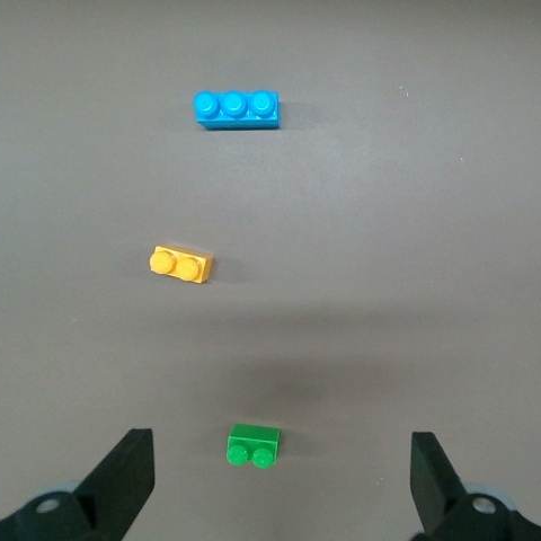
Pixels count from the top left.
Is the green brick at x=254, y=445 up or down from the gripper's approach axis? Down.
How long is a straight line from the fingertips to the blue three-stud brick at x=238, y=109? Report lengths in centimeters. 41.4 cm.
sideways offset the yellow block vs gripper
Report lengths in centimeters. 14.3 cm left.
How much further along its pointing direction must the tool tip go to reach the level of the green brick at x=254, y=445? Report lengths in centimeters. 36.6 cm.
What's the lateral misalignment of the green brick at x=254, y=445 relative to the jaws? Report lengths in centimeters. 6.3 cm left.
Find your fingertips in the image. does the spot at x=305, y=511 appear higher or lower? Lower.
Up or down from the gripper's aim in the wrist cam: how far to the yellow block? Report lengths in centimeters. 4.3 cm up.
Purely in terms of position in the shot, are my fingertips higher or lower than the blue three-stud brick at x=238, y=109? Lower.
